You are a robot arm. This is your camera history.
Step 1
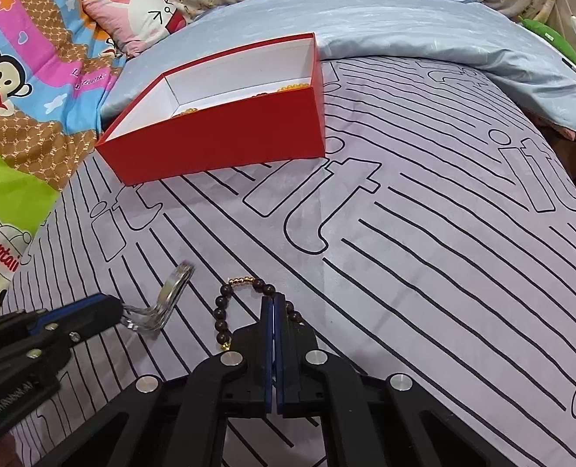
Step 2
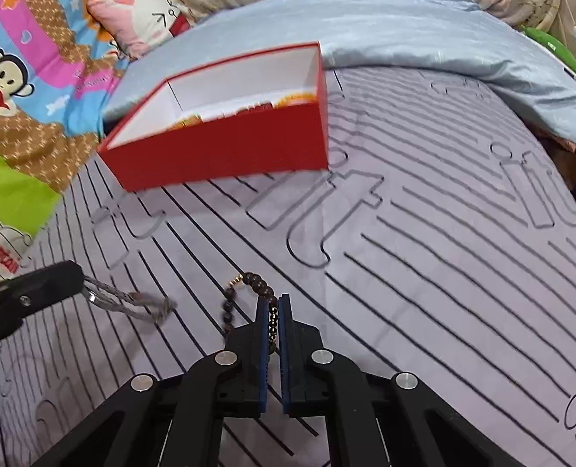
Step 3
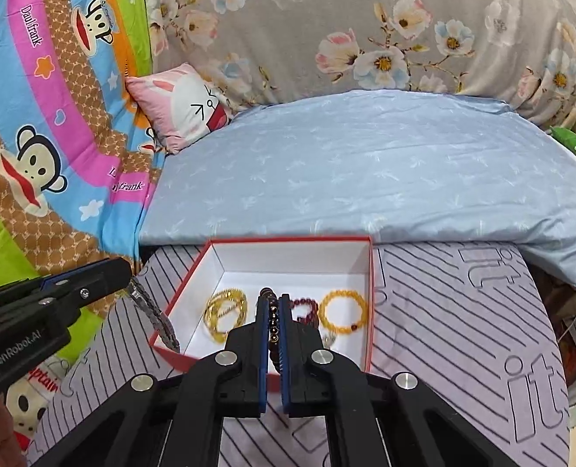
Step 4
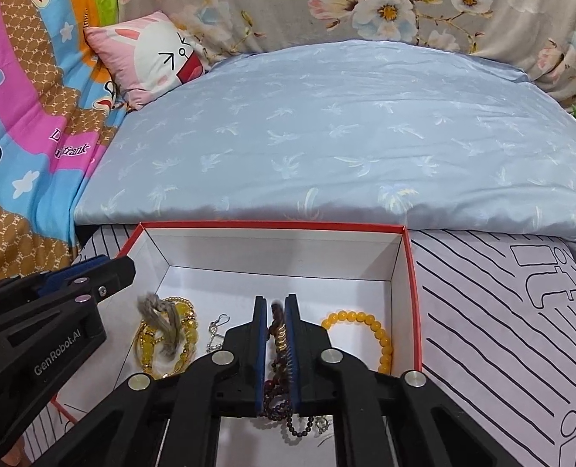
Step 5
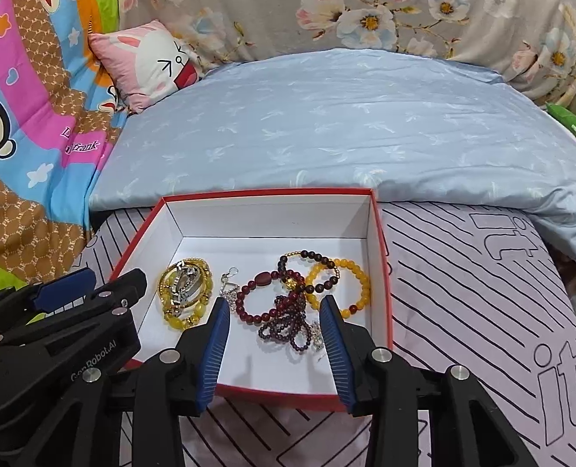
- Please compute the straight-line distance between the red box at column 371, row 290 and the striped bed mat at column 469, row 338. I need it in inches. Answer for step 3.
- around 5.6 inches
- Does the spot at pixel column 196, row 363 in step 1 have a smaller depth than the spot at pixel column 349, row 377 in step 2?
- no
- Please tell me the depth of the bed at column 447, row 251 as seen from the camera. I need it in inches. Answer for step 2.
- around 6.3 inches
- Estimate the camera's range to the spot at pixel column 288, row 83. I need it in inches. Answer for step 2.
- around 13.0 inches
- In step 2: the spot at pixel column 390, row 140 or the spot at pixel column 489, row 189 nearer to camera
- the spot at pixel column 489, row 189
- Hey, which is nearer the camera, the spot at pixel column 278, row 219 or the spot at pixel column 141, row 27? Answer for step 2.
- the spot at pixel column 278, row 219
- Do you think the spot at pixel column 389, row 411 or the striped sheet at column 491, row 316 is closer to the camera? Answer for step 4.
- the spot at pixel column 389, row 411
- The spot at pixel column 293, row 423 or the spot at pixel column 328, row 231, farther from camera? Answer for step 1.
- the spot at pixel column 328, row 231
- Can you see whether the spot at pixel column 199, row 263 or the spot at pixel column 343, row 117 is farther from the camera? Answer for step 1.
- the spot at pixel column 343, row 117
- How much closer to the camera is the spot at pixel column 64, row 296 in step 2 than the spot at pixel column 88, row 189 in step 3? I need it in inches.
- 16.3 inches
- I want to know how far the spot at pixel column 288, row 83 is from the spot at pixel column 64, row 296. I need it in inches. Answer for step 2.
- around 13.7 inches
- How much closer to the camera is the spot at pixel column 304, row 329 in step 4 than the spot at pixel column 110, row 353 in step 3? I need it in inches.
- 8.5 inches
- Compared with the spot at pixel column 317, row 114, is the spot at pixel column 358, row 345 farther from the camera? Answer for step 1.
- no
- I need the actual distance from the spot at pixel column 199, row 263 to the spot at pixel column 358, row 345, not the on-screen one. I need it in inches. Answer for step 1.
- around 4.8 inches
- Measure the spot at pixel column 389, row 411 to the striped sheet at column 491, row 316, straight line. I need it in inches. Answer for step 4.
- around 7.1 inches
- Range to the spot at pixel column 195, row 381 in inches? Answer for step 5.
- around 2.7 inches
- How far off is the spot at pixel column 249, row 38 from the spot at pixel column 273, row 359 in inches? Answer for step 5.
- around 41.4 inches
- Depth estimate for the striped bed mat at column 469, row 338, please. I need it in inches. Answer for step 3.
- around 9.7 inches
